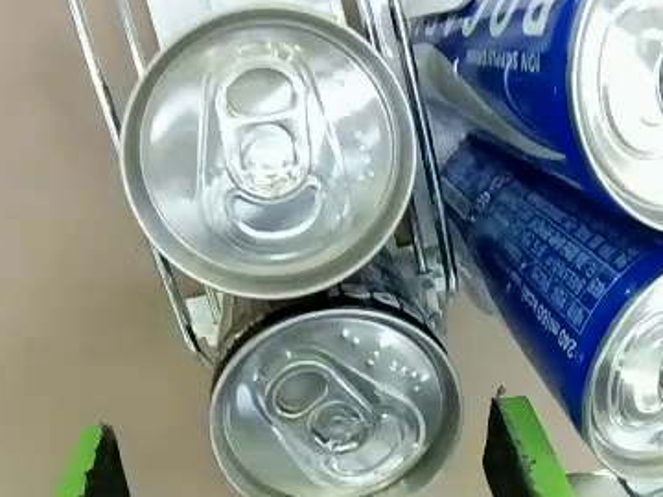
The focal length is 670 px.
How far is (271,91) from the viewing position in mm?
111

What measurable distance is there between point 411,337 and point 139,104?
0.07 m

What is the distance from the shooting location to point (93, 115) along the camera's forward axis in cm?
22.7

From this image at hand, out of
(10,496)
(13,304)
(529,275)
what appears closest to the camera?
(529,275)

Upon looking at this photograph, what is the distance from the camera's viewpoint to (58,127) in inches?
8.94

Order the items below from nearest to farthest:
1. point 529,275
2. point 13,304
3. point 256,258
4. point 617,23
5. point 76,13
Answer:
1. point 617,23
2. point 256,258
3. point 529,275
4. point 76,13
5. point 13,304

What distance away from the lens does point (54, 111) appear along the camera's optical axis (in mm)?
225

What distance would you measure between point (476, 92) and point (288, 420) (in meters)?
0.08

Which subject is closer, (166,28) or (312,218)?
(312,218)

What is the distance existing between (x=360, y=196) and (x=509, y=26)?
4.7 centimetres

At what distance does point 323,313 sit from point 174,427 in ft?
0.57

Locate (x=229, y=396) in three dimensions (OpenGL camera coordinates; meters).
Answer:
(-0.020, -0.029, -0.128)

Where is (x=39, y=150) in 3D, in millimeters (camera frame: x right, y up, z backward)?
(-108, 36, -229)

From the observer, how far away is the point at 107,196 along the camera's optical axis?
0.779 feet

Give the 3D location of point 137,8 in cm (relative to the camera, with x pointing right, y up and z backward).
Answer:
(-6.7, 8.4, -21.6)

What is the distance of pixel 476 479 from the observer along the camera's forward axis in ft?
0.96

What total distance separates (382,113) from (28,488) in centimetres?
26.0

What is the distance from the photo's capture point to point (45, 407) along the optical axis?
26.4 centimetres

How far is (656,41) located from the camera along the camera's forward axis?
9.7 cm

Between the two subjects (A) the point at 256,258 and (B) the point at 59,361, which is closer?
(A) the point at 256,258

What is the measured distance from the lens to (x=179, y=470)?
279 mm

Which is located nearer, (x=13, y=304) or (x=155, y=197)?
(x=155, y=197)

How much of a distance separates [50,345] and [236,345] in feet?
0.52
